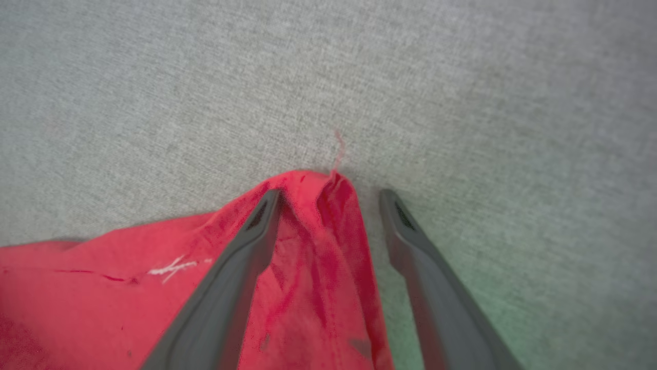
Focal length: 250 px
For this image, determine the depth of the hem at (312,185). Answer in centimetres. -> ~9.0 cm
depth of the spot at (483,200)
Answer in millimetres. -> ~82 mm
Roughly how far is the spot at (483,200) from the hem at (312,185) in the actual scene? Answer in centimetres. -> ~5.8 cm
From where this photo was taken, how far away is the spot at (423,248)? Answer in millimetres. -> ~74 mm
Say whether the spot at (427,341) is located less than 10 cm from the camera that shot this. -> Yep
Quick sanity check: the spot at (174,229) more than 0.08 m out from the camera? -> Yep
